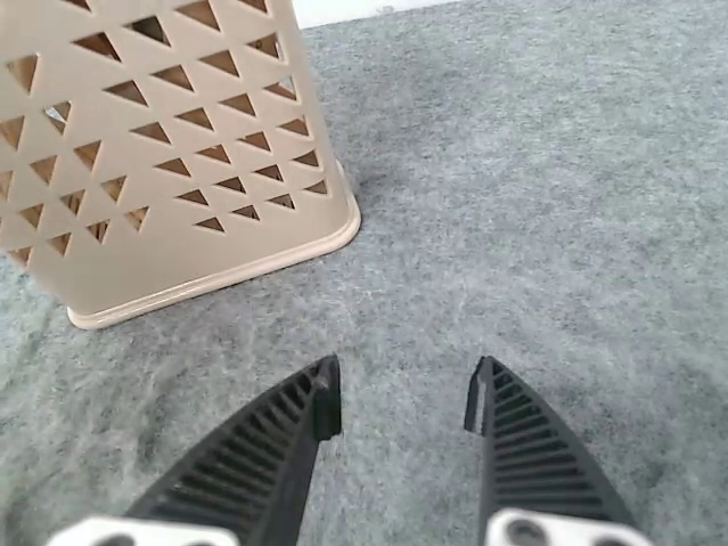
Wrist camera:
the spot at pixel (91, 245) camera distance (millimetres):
224
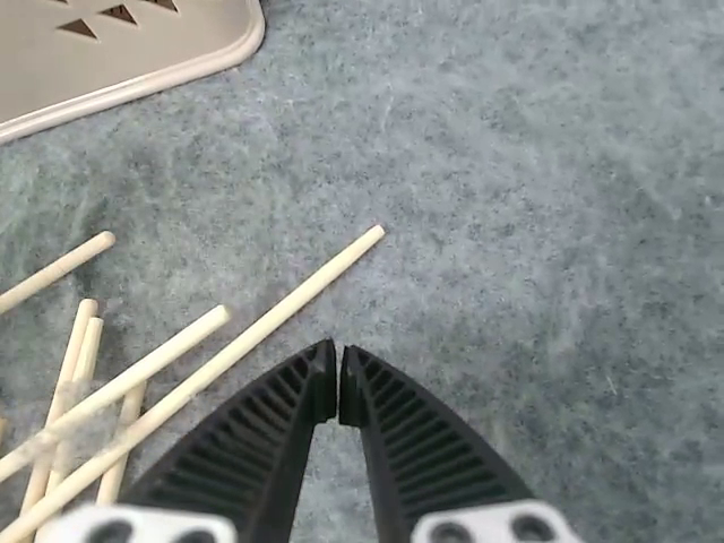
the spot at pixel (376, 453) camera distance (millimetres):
94
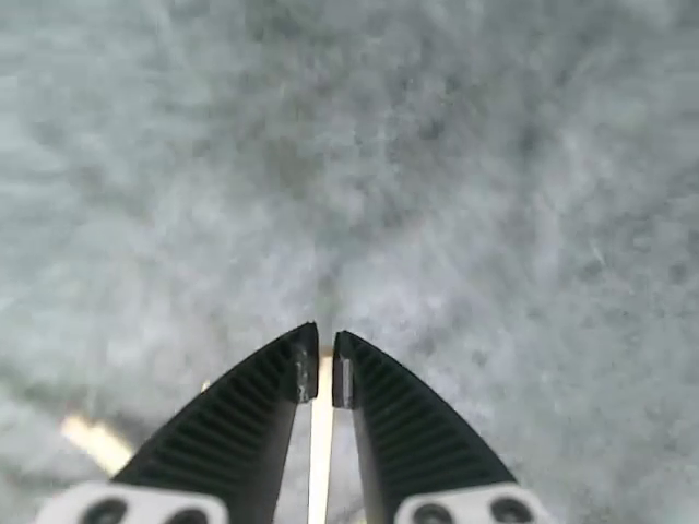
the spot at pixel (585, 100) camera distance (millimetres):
121
